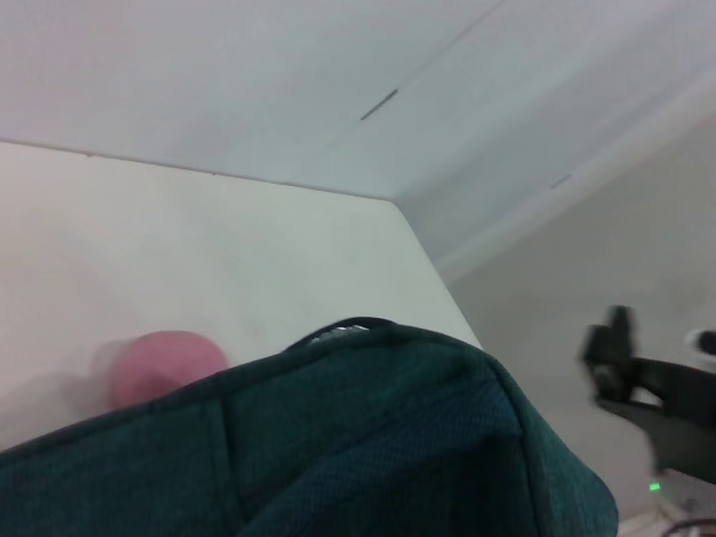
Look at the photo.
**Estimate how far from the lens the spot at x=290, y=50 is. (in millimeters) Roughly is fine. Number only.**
487

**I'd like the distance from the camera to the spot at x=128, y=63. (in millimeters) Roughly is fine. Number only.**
422

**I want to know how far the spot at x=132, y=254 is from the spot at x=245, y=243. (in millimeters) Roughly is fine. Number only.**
132

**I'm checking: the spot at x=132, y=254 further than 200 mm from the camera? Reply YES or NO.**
YES.

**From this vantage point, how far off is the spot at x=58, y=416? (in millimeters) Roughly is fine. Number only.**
370

